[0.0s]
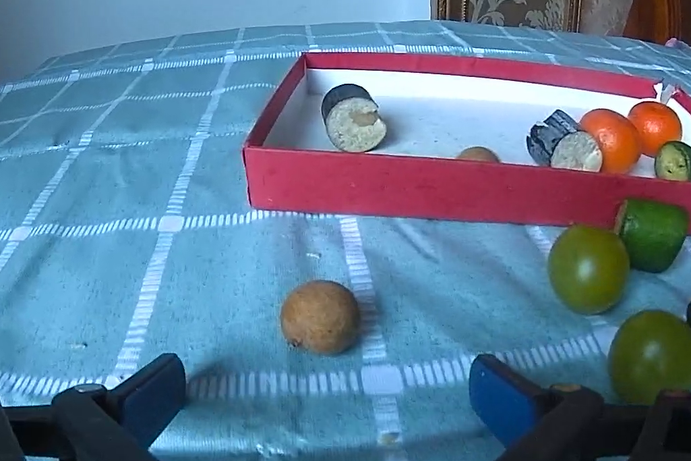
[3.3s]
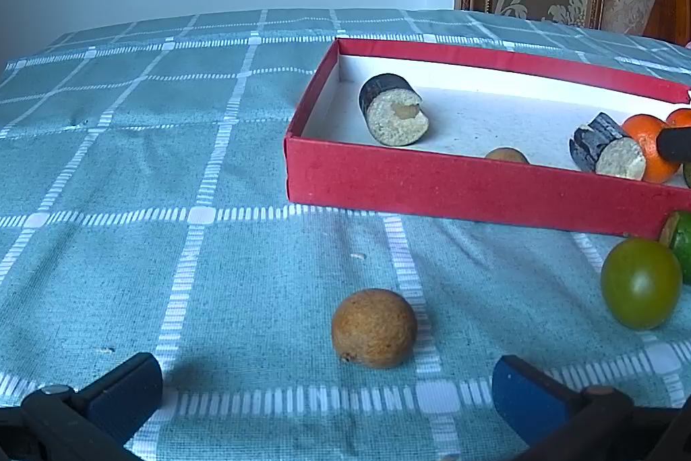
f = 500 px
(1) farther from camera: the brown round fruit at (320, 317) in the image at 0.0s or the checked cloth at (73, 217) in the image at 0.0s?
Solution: The checked cloth.
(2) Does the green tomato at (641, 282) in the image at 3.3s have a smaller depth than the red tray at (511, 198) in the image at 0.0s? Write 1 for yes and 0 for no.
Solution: 1
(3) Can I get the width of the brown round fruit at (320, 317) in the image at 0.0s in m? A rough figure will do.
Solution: 0.03 m.
